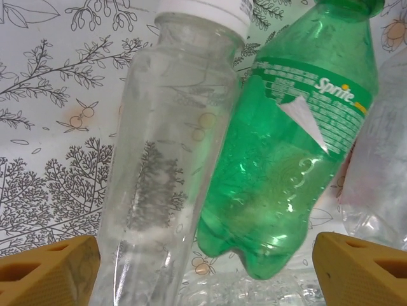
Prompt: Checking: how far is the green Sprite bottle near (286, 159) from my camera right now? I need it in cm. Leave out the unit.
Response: 10.7

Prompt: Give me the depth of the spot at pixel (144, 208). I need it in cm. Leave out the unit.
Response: 16.3

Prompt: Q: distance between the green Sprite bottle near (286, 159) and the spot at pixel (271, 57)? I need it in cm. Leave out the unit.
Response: 4.6

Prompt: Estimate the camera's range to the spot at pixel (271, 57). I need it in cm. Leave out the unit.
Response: 11.2

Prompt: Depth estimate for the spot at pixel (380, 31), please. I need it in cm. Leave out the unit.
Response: 16.2

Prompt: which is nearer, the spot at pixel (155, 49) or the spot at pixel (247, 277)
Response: spot at pixel (155, 49)

